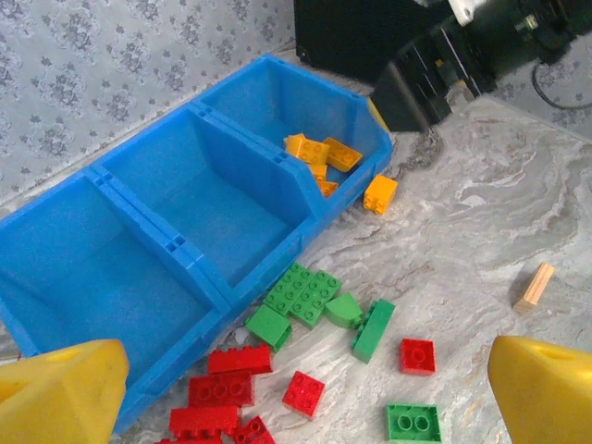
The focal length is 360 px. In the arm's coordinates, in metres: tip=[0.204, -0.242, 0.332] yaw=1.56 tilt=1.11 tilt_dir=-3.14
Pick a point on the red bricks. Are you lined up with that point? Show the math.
Red bricks: at (222, 388)
Where the gripper would land if it went straight down: below the picture
Gap right in the picture: about -0.093 m
Gap up in the picture: about 0.062 m
Picture right, in the arm's axes = (cos(yaw), sin(yaw)) = (cos(1.56), sin(1.56)) = (0.011, 1.000)
Picture up, in the arm's axes = (-sin(yaw), cos(yaw)) = (-1.000, 0.011)
Move = gap right * picture right + gap up * picture up = -0.093 * (0.011, 1.000) + 0.062 * (-1.000, 0.011) = (-0.063, -0.092) m
Goal = tip + move = (0.204, -0.242) + (-0.063, -0.092) = (0.141, -0.334) m
Length of the move = sqrt((-0.063)^2 + (-0.092)^2) = 0.112 m
Lined up (within 0.02 m)? 0.112 >= 0.02, so no
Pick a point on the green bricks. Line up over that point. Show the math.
Green bricks: at (303, 294)
Where the gripper would land if it went straight down: below the picture
Gap right in the picture: about -0.011 m
Gap up in the picture: about 0.164 m
Picture right, in the arm's axes = (cos(yaw), sin(yaw)) = (cos(1.56), sin(1.56)) = (0.011, 1.000)
Picture up, in the arm's axes = (-sin(yaw), cos(yaw)) = (-1.000, 0.011)
Move = gap right * picture right + gap up * picture up = -0.011 * (0.011, 1.000) + 0.164 * (-1.000, 0.011) = (-0.164, -0.009) m
Goal = tip + move = (0.204, -0.242) + (-0.164, -0.009) = (0.040, -0.251) m
Length of the move = sqrt((-0.164)^2 + (-0.009)^2) = 0.164 m
Lined up to begin with (within 0.02 m)? 0.164 >= 0.02, so no
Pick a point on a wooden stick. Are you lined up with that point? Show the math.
Wooden stick: at (535, 287)
Where the gripper would land if it went straight down: below the picture
Gap right in the picture: about 0.249 m
Gap up in the picture: about 0.163 m
Picture right, in the arm's axes = (cos(yaw), sin(yaw)) = (cos(1.56), sin(1.56)) = (0.011, 1.000)
Picture up, in the arm's axes = (-sin(yaw), cos(yaw)) = (-1.000, 0.011)
Move = gap right * picture right + gap up * picture up = 0.249 * (0.011, 1.000) + 0.163 * (-1.000, 0.011) = (-0.160, 0.251) m
Goal = tip + move = (0.204, -0.242) + (-0.160, 0.251) = (0.044, 0.009) m
Length of the move = sqrt((-0.160)^2 + 0.251^2) = 0.298 m
Lined up (within 0.02 m)? 0.298 >= 0.02, so no
